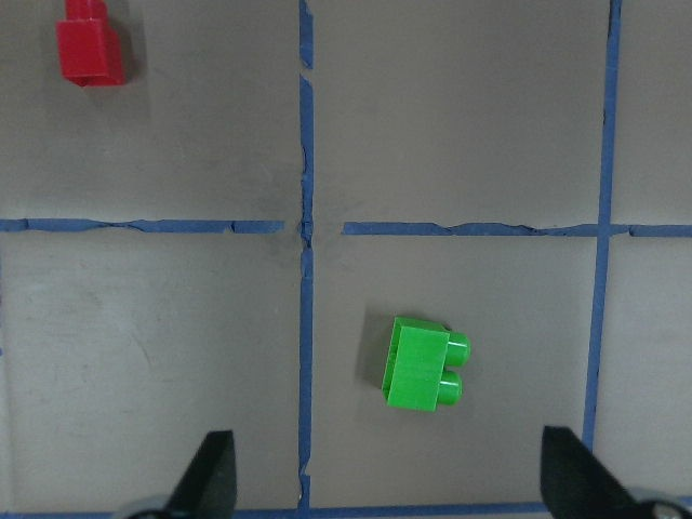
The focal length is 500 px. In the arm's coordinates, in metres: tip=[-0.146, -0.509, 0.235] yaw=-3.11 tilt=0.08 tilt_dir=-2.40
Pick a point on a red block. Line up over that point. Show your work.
Red block: pixel (88, 42)
Going straight down, the gripper lands at: (346, 314)
Gap right in the picture ≈ -0.172 m
Gap up in the picture ≈ 0.197 m
Picture right, in the arm's axes = (cos(yaw), sin(yaw)) = (cos(-3.11), sin(-3.11)) = (-1.000, -0.032)
Picture up, in the arm's axes = (-sin(yaw), cos(yaw)) = (0.032, -1.000)
Move = gap right * picture right + gap up * picture up = -0.172 * (-1.000, -0.032) + 0.197 * (0.032, -1.000) = (0.178, -0.191) m
Target = tip + move = (-0.146, -0.509) + (0.178, -0.191) = (0.032, -0.700) m
Distance to move = sqrt(0.178^2 + (-0.191)^2) = 0.261 m
Already lined up (within 0.02 m)? 0.261 >= 0.02, so no
